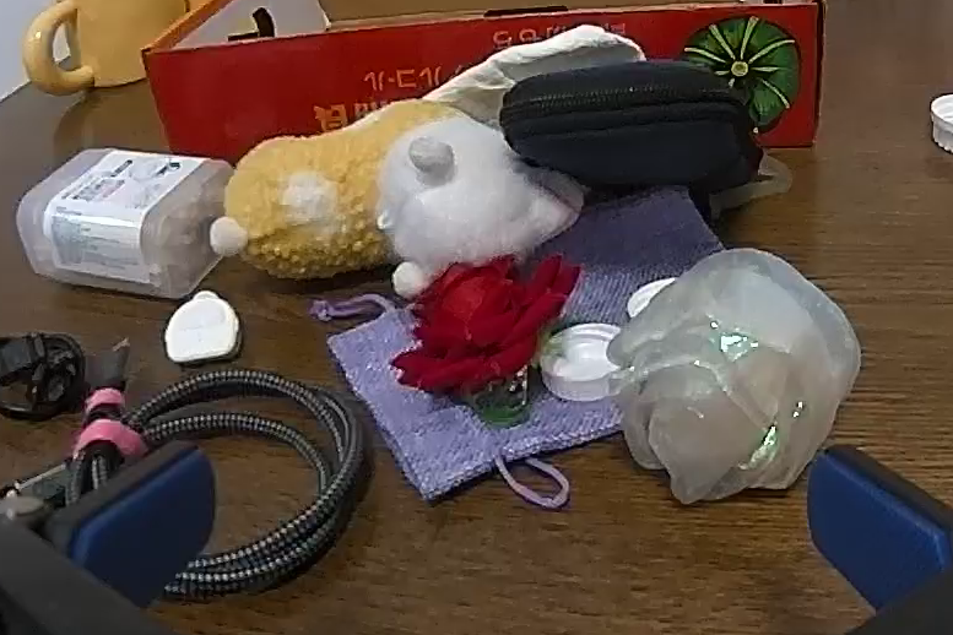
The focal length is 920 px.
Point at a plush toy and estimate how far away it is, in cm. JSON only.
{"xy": [402, 197], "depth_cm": 28.3}
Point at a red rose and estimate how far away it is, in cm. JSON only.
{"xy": [482, 320], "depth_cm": 25.8}
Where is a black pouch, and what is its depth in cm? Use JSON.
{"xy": [629, 124], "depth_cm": 26.2}
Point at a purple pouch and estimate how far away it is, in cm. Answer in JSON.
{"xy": [445, 433], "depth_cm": 25.6}
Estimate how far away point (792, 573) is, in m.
0.209
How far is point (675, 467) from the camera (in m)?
0.219
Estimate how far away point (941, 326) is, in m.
0.284
